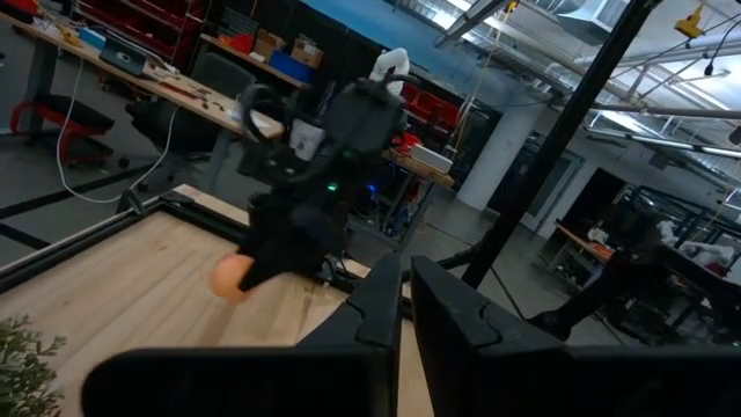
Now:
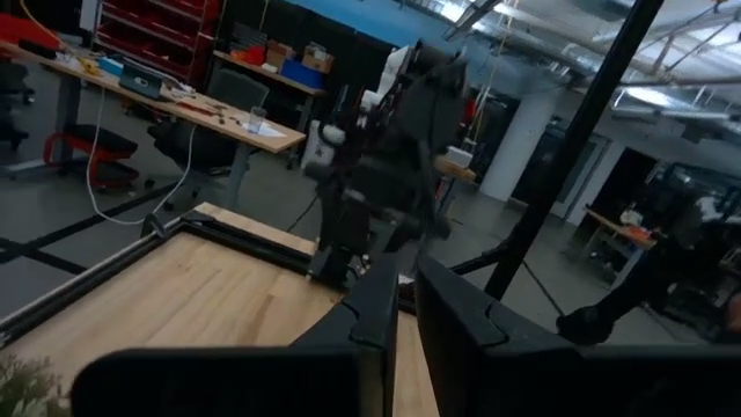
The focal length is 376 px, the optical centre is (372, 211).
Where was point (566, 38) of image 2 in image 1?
[550, 58]
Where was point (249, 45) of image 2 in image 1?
[238, 32]
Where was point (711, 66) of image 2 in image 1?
[680, 98]
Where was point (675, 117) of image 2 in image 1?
[644, 143]
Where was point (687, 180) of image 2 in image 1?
[651, 203]
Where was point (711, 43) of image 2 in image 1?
[681, 76]
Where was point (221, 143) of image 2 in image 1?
[203, 127]
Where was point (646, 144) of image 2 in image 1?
[617, 166]
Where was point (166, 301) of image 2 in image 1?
[140, 277]
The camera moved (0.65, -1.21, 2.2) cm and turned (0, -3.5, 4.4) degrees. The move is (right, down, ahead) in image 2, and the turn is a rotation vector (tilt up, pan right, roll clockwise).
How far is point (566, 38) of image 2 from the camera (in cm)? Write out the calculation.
Match in image 1: (550, 58)
Lens distortion: small
Corrected for the turn = (550, 58) rotated by (0, 3.5, -4.4) degrees = (566, 39)
Disparity in y = 39 - 38 = 1 px, too small to triangulate
Estimated depth ~ 415.7 cm
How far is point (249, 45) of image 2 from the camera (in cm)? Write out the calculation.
Match in image 1: (238, 32)
Lens distortion: small
Corrected for the turn = (238, 32) rotated by (0, 3.5, -4.4) degrees = (250, 45)
Disparity in x = 250 - 249 = 1 px, too small to triangulate
Estimated depth ~ 446.2 cm
